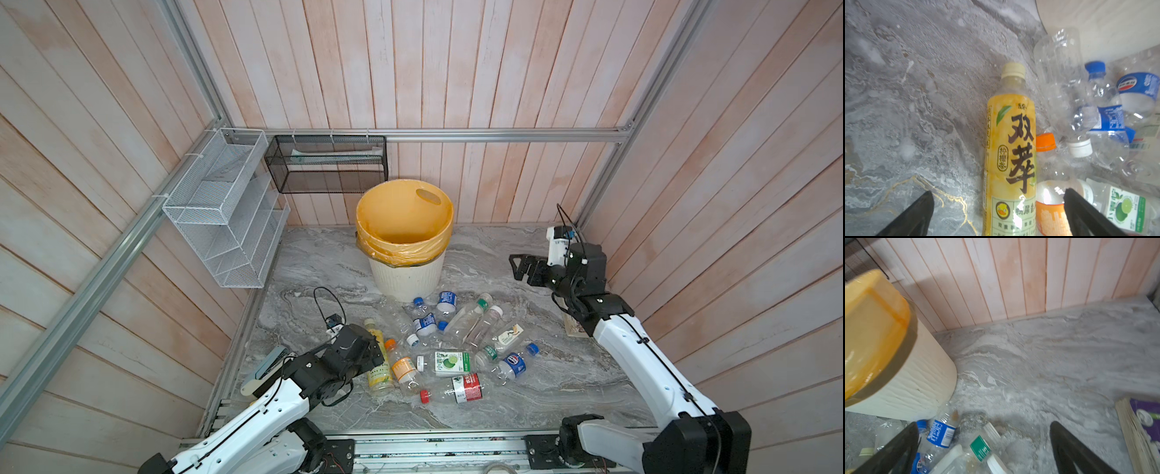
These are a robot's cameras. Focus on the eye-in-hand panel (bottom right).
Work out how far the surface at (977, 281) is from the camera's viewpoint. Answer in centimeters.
42.5 centimeters

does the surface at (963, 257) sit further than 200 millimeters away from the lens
yes

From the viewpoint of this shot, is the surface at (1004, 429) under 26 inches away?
yes

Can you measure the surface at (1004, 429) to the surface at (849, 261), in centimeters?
68.7 centimeters

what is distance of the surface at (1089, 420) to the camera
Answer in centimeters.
29.2 centimeters

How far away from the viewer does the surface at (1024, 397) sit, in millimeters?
340 millimeters

